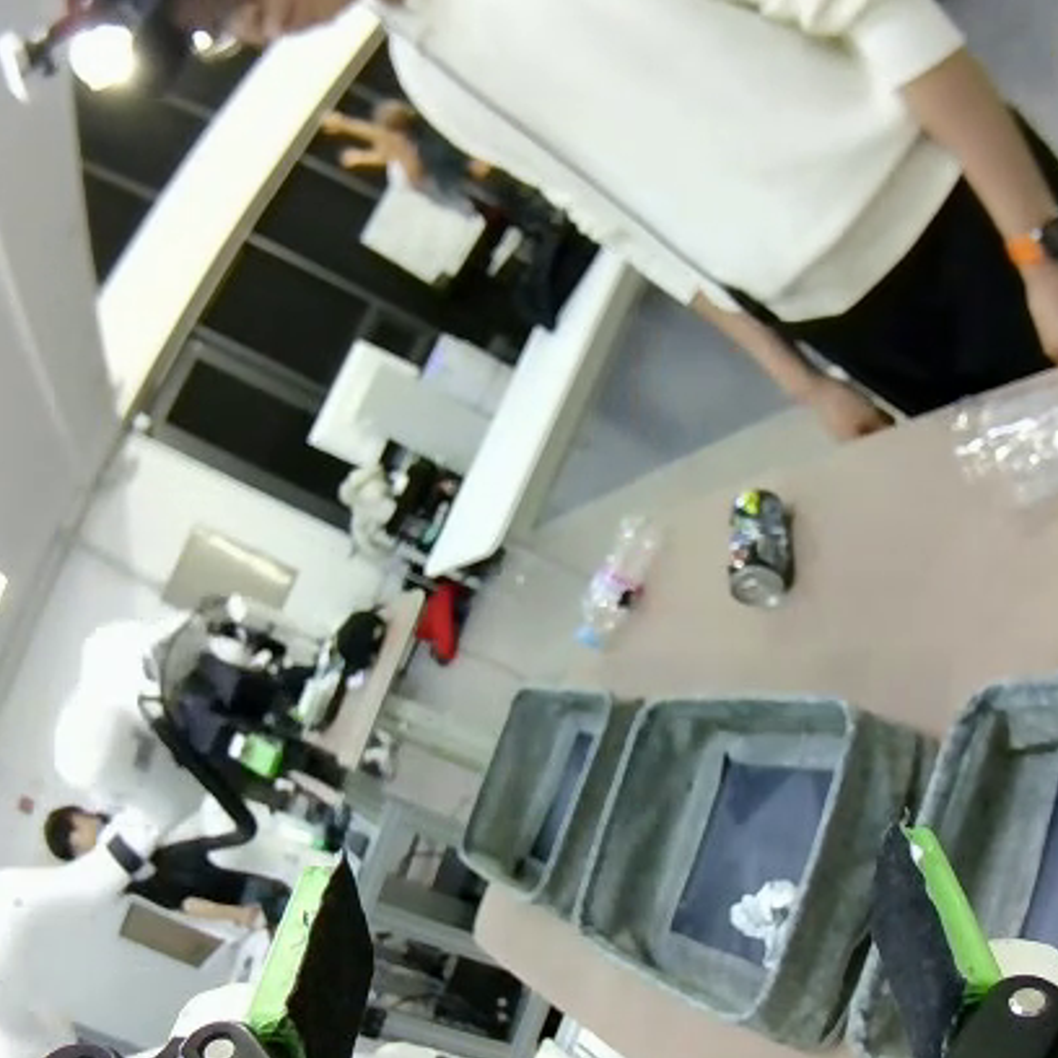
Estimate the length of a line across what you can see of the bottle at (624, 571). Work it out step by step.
Real size ≈ 17.0 cm
Endpoints: (586, 645), (649, 523)
Apparent size = √((649 − 586)² + (645 − 523)²) = 137 px
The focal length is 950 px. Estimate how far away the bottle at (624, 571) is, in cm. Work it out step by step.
Distance from the camera = focal length × real size ÷ apparent size = 950 × 17.0 ÷ 137 = 117.9 cm
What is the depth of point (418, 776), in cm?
332.7
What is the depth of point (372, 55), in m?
4.63
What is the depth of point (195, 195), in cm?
466.8
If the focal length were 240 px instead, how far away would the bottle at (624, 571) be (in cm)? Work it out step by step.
Distance from the camera = focal length × real size ÷ apparent size = 240 × 17.0 ÷ 137 = 29.8 cm
